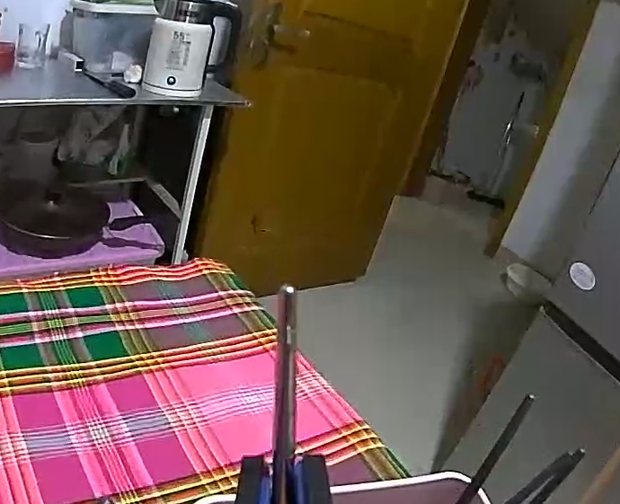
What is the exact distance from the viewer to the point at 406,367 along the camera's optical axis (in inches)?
71.17

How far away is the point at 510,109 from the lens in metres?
3.79

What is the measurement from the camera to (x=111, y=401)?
1.339ft

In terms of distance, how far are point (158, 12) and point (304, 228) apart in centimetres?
91.8

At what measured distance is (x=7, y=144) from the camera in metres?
1.31

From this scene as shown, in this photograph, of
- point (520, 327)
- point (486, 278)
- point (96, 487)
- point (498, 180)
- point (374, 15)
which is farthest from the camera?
point (498, 180)

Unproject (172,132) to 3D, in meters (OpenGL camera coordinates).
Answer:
(-0.388, 0.351, -1.540)

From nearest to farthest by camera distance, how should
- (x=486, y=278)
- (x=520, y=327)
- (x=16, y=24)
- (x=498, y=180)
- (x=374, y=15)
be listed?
(x=16, y=24)
(x=374, y=15)
(x=520, y=327)
(x=486, y=278)
(x=498, y=180)

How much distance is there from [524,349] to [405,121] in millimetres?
1071

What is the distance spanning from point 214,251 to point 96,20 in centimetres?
76.7

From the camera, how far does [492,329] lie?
2243 millimetres

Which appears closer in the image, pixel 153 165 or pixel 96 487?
pixel 96 487

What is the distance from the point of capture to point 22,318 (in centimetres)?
45.9

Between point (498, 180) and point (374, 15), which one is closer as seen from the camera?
point (374, 15)

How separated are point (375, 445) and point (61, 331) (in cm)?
29.7

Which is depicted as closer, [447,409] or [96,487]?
[96,487]

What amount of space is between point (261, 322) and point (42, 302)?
0.22 m

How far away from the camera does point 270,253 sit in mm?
1824

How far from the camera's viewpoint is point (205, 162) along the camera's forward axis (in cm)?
154.4

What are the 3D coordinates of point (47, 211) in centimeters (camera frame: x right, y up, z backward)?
(-64.2, 11.5, -125.5)

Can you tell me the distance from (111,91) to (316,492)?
1.22 meters

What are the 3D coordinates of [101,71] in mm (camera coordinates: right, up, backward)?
(-513, 470, -1279)

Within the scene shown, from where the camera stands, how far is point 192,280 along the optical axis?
0.60 metres
